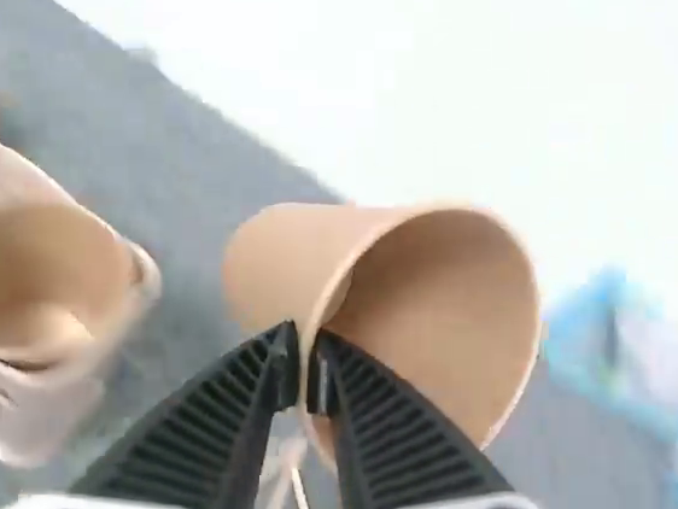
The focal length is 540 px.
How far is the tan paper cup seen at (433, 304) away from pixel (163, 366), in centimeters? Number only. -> 25.5
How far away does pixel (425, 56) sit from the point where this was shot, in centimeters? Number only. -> 47.8
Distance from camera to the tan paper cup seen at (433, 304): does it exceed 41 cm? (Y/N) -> N.
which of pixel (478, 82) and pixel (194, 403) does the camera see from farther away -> pixel (478, 82)
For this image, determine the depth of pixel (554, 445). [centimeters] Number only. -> 53.8
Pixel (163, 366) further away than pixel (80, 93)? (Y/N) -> N.
